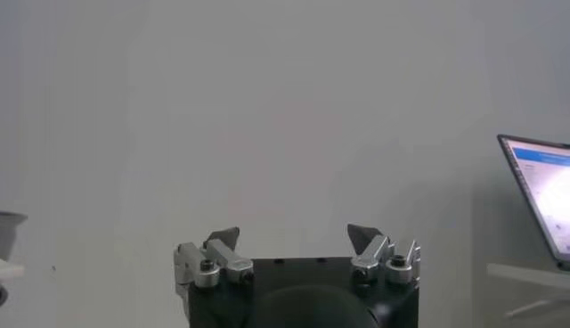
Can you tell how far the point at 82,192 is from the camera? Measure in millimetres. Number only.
515

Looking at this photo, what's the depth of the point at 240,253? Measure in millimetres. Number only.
518

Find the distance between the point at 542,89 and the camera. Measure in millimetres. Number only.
637

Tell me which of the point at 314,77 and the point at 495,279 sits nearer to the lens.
point at 495,279

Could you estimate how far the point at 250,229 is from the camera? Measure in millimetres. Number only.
527

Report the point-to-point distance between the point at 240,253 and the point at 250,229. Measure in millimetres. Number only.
45

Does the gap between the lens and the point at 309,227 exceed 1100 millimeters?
no

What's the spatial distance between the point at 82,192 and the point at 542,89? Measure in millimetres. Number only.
957

